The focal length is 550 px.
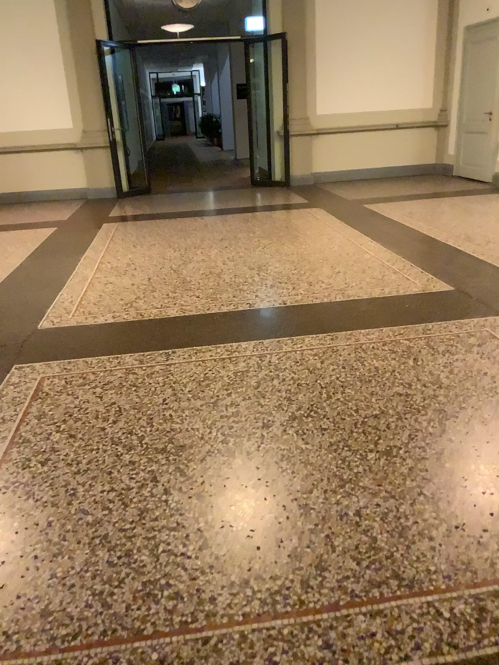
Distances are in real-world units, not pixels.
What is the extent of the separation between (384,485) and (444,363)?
3.30ft

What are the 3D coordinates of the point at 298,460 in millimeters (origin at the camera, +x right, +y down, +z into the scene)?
(183, 488, 2000)

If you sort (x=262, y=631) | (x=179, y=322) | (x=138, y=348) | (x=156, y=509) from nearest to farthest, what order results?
1. (x=262, y=631)
2. (x=156, y=509)
3. (x=138, y=348)
4. (x=179, y=322)

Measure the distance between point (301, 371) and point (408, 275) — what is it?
5.76 feet

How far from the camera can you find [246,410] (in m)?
2.35

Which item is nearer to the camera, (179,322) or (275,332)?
(275,332)

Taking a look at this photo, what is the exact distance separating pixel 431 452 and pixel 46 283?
10.9 feet

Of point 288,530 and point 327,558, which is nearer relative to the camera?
point 327,558

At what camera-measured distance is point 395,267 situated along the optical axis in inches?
167

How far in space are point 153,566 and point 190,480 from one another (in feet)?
1.27

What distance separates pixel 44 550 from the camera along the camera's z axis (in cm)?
165

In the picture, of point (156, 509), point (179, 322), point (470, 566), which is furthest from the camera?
point (179, 322)

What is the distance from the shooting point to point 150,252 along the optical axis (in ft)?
16.0

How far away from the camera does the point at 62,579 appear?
5.07 ft

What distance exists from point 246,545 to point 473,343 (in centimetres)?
177

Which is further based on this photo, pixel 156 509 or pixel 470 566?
pixel 156 509

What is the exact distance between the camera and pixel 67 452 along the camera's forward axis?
6.97 feet

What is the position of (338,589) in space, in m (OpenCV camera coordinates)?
(0.24, 0.70, 1.46)

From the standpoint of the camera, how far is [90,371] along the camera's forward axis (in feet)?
9.16

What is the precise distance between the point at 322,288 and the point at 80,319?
164 centimetres

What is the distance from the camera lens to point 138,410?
2.41 metres

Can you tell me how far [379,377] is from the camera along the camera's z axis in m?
2.57

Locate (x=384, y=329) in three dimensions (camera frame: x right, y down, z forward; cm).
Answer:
(76, 3, 309)
